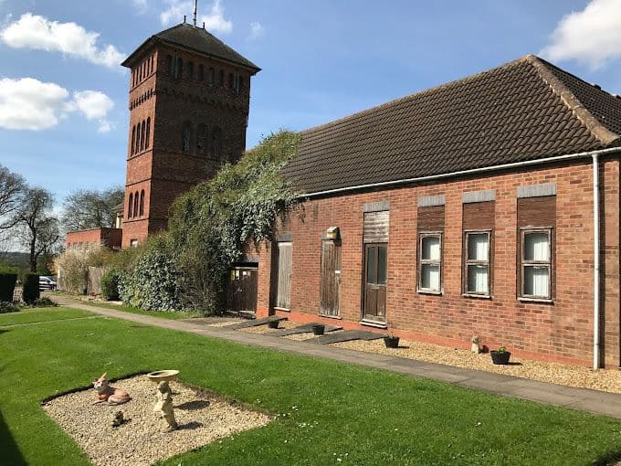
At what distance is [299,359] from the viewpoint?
1017 cm

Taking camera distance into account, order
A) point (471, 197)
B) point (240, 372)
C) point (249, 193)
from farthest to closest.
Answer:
point (249, 193) → point (471, 197) → point (240, 372)

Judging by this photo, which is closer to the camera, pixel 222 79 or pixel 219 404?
pixel 219 404

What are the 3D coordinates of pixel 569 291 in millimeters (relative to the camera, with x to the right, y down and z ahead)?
(5180, 1178, 10258)

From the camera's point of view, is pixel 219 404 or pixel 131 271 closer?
pixel 219 404

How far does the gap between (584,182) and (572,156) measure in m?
0.57

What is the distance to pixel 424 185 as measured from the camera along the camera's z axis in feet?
44.1

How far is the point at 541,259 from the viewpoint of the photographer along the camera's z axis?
35.7 ft

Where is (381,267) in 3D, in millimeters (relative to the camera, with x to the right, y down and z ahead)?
(2034, 984, 14734)

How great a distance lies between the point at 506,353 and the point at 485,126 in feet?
19.7

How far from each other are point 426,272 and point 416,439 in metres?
7.94

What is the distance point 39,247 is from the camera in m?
64.2

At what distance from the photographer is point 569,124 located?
11.2 meters

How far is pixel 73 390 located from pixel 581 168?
35.0 ft

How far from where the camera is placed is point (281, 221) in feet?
60.7

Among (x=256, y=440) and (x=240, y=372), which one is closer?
(x=256, y=440)

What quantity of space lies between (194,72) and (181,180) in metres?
7.65

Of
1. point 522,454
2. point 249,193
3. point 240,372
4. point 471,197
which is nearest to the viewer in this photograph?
point 522,454

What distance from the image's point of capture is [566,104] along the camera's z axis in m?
11.8

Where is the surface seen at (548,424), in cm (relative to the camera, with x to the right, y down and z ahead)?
(283, 227, 609)

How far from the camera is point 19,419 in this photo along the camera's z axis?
809cm

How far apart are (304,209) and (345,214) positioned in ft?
6.91

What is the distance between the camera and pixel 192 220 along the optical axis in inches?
872
